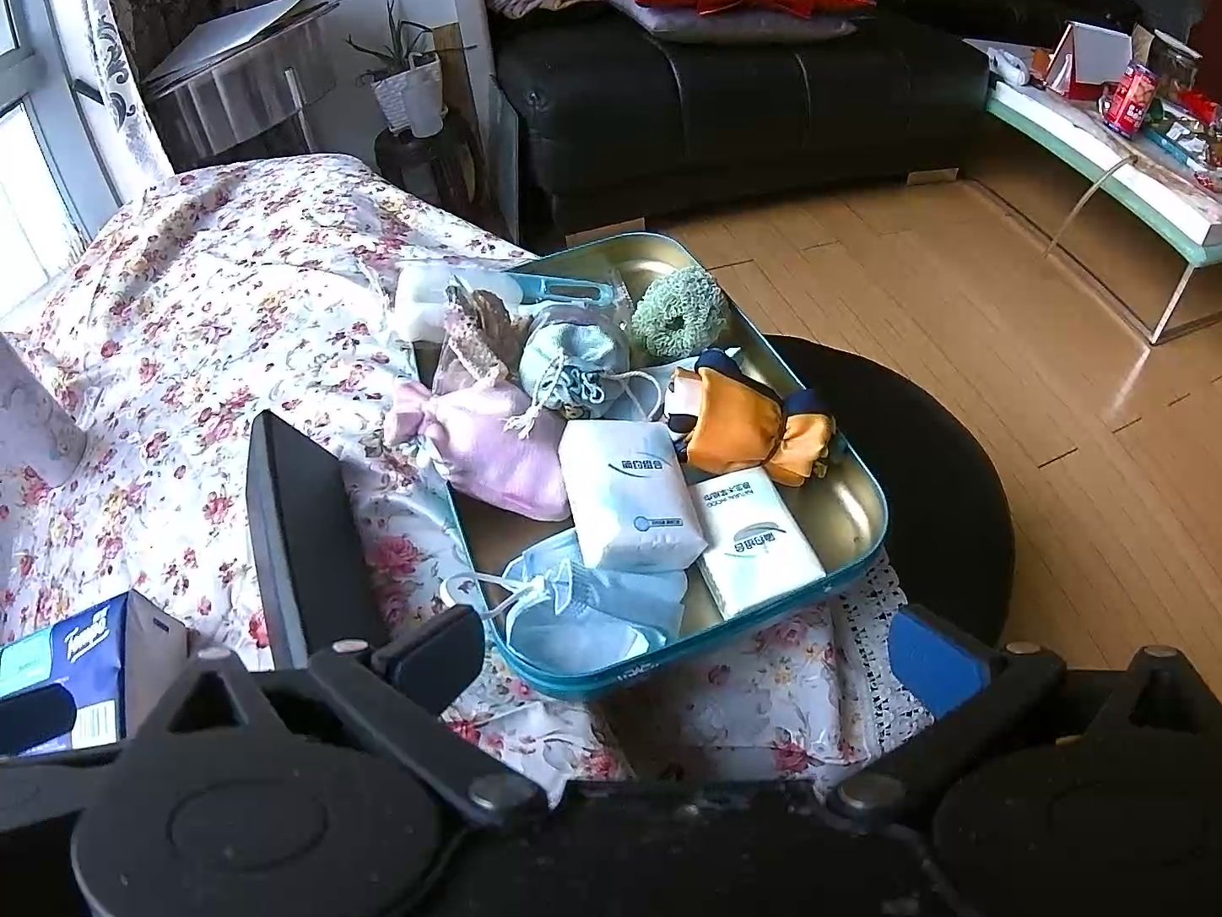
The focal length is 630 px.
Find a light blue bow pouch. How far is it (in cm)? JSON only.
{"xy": [581, 609], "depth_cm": 25.4}
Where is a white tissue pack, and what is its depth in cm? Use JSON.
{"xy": [630, 495], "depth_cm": 28.0}
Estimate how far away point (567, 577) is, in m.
0.259
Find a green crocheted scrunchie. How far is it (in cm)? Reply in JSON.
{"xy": [679, 308], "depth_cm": 36.7}
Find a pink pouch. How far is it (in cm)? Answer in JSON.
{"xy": [505, 454], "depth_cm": 29.5}
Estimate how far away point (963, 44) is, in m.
1.052
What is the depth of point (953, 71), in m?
1.037
